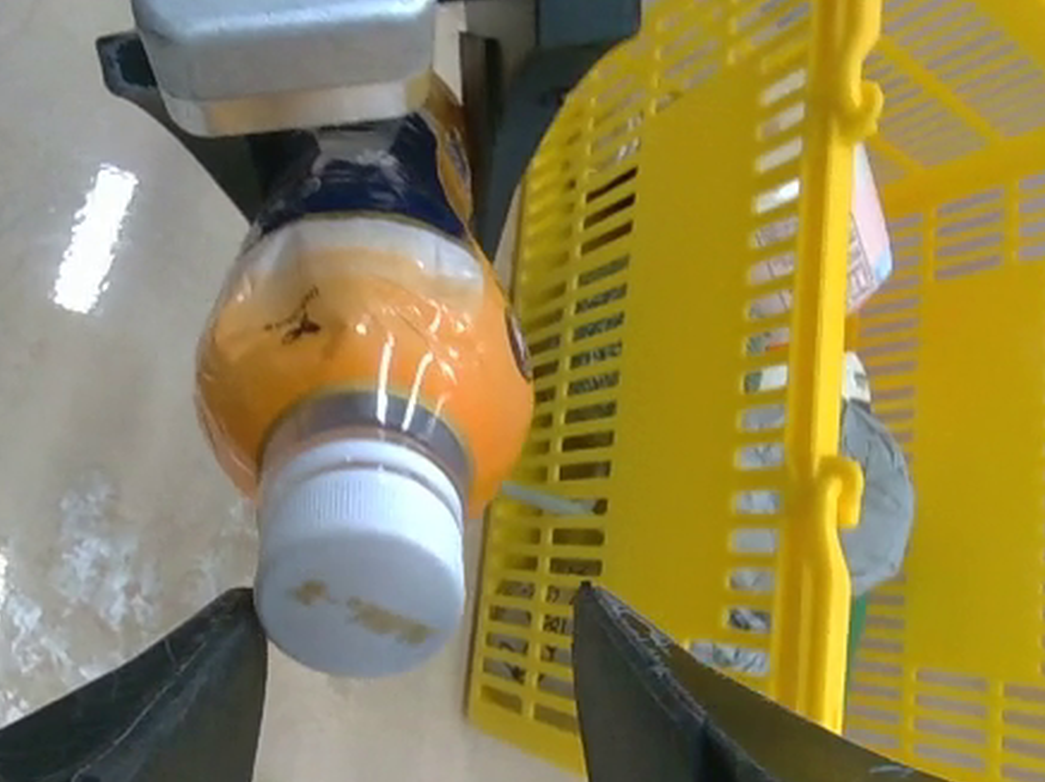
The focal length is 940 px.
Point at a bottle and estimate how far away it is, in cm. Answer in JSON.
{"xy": [367, 395], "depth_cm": 14.0}
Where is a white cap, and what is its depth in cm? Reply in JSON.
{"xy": [362, 517], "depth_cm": 12.4}
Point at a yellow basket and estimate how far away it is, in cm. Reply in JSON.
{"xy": [936, 37], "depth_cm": 49.5}
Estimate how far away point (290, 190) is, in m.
0.177
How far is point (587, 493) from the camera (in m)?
0.461
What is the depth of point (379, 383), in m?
0.141
